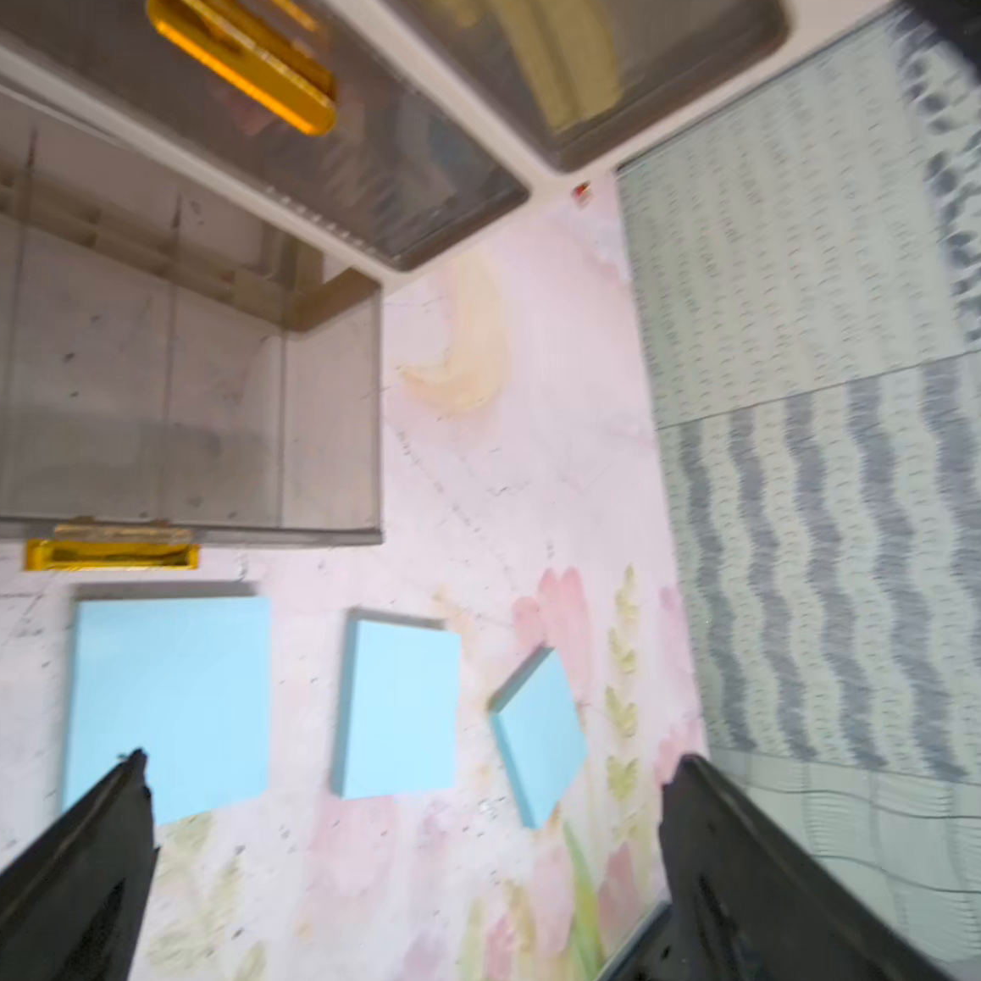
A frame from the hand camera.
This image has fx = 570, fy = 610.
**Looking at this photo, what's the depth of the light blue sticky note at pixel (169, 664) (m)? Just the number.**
0.224

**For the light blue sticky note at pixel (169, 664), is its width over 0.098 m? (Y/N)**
N

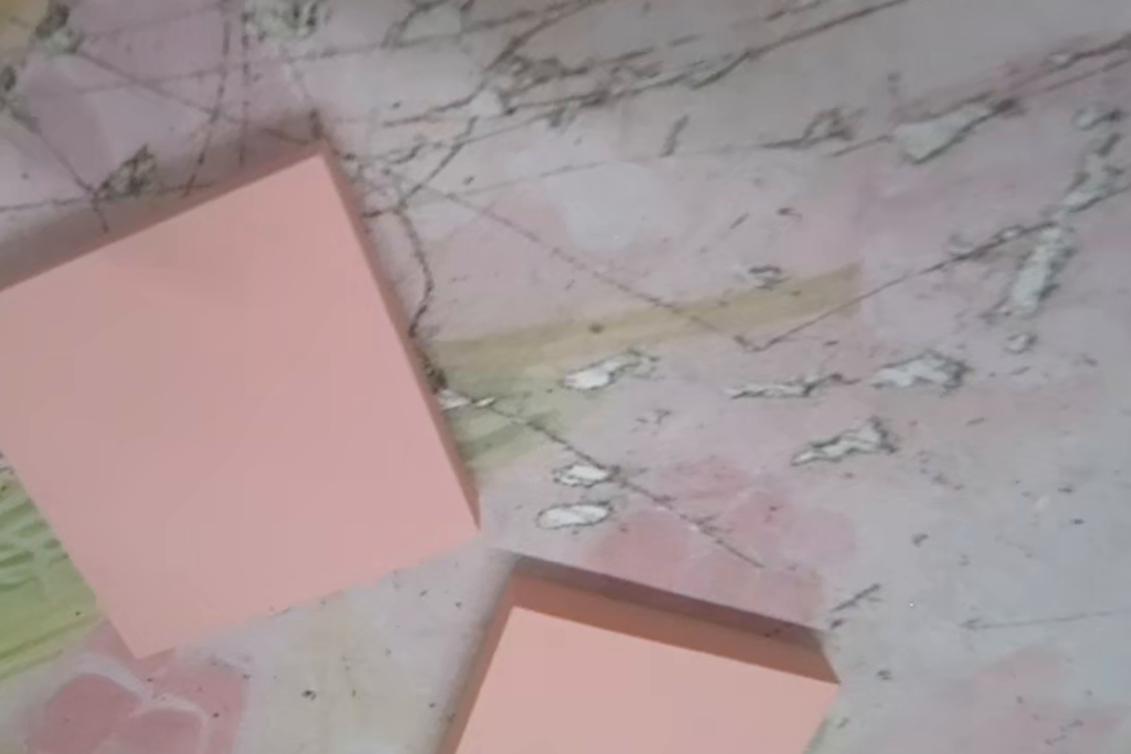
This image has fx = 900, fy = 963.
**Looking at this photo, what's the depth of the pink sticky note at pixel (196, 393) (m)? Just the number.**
0.163

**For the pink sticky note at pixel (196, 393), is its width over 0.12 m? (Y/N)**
N

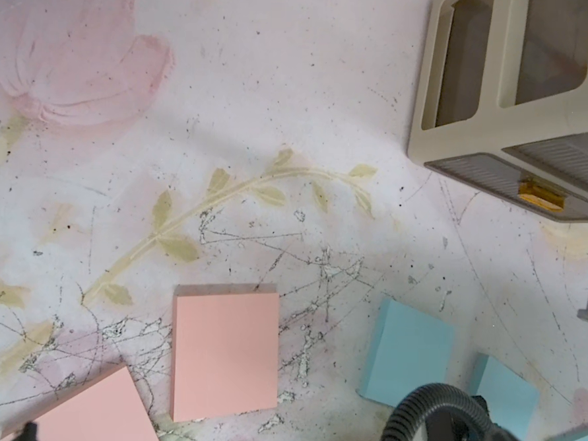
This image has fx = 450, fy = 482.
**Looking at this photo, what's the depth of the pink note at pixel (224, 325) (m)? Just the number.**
0.308

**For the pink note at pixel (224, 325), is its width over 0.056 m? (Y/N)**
Y

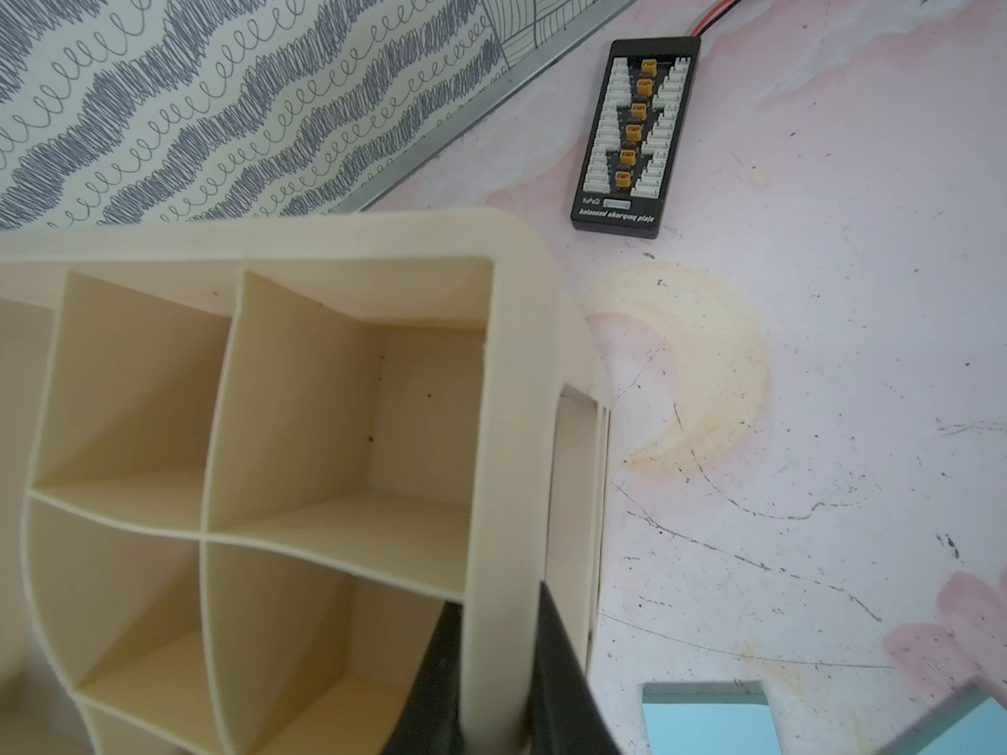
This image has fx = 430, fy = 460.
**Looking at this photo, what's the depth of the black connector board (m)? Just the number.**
0.334

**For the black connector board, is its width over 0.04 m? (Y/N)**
Y

